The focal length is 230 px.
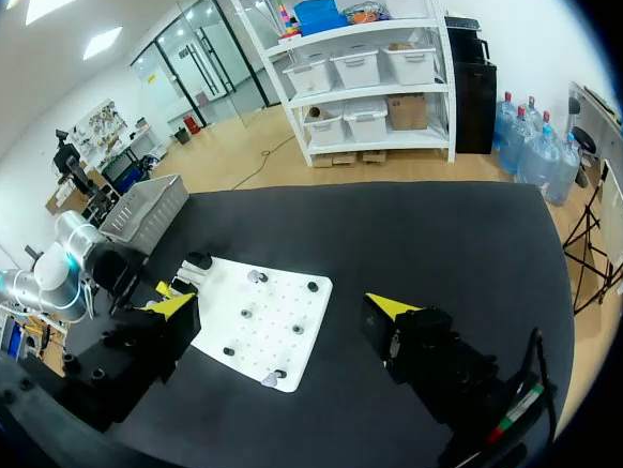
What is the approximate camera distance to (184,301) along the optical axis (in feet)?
0.286

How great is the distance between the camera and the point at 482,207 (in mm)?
286

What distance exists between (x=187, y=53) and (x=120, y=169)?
2.359m

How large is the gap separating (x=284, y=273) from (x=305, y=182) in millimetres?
1473

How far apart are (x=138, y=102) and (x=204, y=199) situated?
179.93 inches

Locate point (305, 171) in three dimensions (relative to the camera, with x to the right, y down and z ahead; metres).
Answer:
(-0.044, -0.508, 1.809)

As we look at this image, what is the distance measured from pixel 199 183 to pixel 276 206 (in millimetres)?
2242

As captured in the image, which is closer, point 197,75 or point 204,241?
point 204,241

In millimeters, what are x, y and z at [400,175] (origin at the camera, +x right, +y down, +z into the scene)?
(631, -399, 1460)

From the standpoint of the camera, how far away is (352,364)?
8.78 inches

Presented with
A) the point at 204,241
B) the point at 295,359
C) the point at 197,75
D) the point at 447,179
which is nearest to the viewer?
the point at 295,359

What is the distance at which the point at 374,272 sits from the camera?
289 mm

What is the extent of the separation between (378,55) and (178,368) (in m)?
1.778

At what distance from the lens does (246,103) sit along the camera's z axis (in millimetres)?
3124

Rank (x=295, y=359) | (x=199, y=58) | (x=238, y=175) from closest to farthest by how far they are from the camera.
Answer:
1. (x=295, y=359)
2. (x=238, y=175)
3. (x=199, y=58)

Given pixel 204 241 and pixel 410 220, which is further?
pixel 204 241

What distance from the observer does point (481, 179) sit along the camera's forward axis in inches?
47.18

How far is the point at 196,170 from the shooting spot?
253.3cm

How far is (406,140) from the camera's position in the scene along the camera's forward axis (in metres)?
1.425

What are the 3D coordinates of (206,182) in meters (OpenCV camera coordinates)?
(-1.148, -0.557, 2.245)

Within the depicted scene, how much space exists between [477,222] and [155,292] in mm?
600

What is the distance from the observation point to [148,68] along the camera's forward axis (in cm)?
254.4

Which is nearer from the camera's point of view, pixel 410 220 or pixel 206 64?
pixel 410 220
